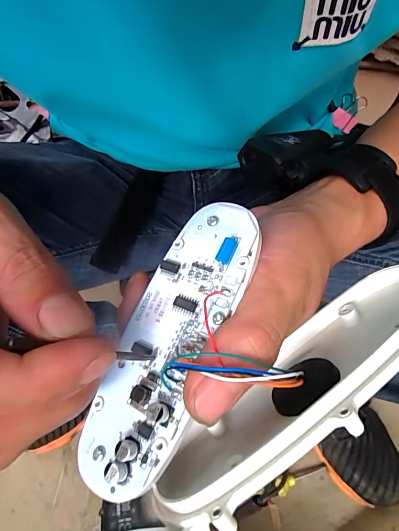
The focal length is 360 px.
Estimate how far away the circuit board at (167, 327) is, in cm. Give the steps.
Edge pixels: (230, 203), (103, 499)
Real size ~ 12.0 cm
Size in pixels = sqrt((230 - 103)**2 + (499 - 203)**2) = 322 px
Distance = focal length * real size / size in pixels = 360 * 12.0 / 322 = 13.4 cm
